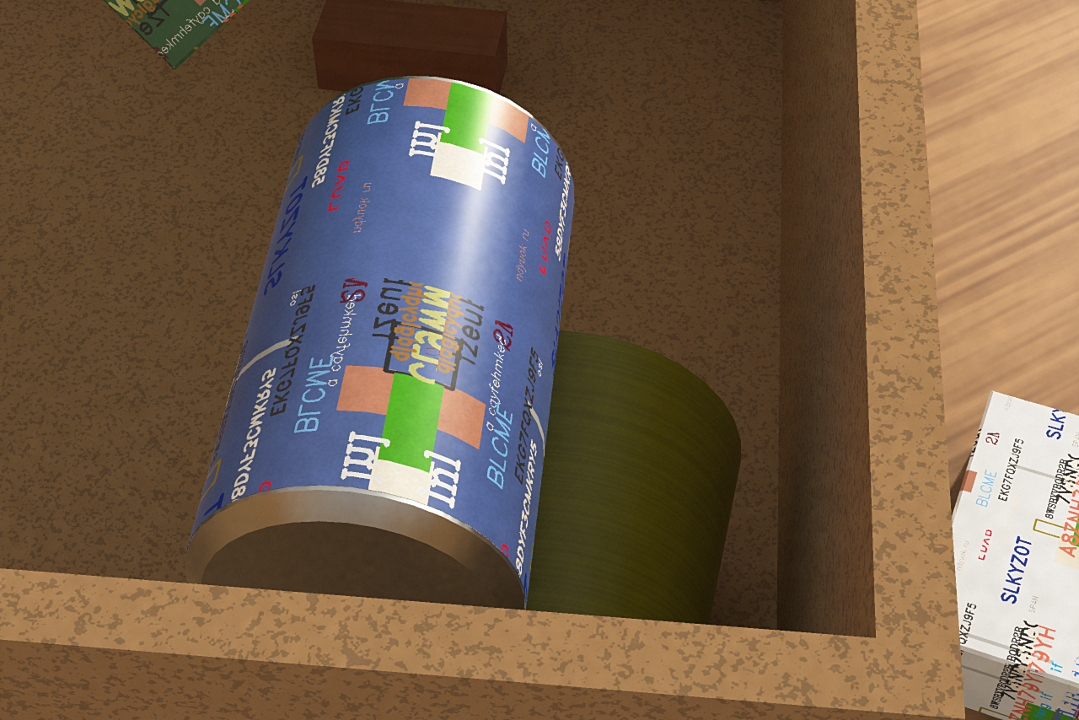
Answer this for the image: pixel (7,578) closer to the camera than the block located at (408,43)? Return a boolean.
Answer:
true
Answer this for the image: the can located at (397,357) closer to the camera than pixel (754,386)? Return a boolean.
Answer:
true
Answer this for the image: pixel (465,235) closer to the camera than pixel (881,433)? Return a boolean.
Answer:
false
